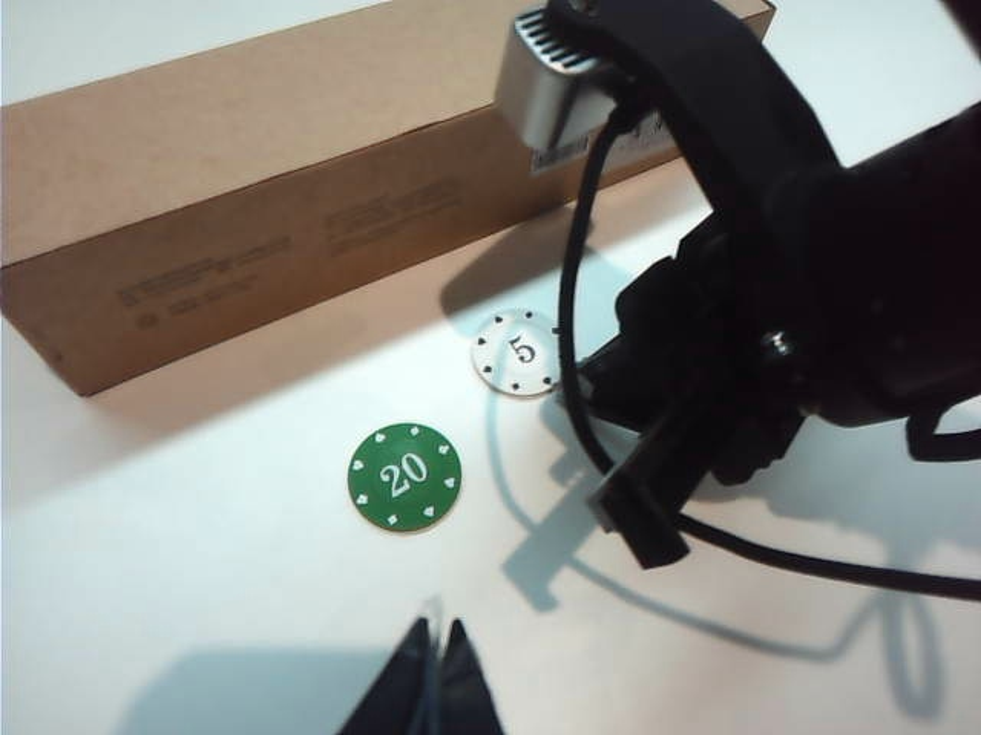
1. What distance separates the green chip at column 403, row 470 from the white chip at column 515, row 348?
65 mm.
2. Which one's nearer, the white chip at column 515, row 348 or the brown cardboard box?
The brown cardboard box.
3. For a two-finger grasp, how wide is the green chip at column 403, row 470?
38 mm.
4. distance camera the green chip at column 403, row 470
238 mm.
